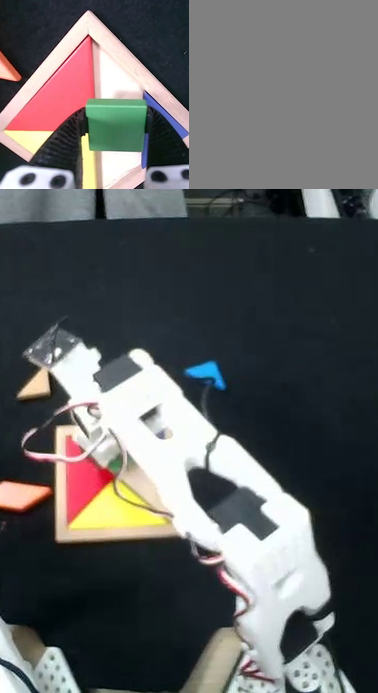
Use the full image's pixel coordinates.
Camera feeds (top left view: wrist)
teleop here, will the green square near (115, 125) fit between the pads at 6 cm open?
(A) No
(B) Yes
(B)
